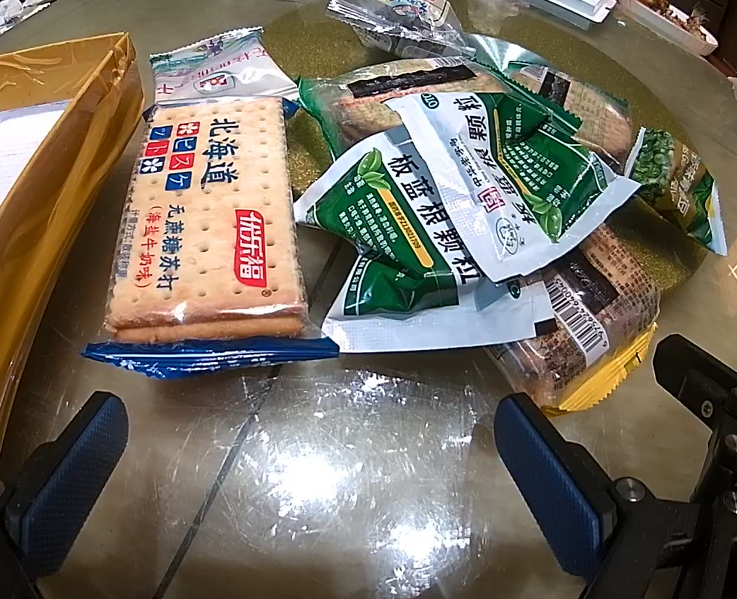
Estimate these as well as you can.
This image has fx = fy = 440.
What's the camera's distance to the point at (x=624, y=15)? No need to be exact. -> 406 mm.
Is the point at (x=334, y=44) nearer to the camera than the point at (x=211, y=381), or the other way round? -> The point at (x=211, y=381).
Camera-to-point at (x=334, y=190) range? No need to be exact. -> 130 mm.
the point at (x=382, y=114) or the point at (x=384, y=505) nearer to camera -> The point at (x=384, y=505).
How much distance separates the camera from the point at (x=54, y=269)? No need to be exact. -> 107 mm.
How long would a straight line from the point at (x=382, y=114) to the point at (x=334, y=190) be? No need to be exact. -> 41 mm.
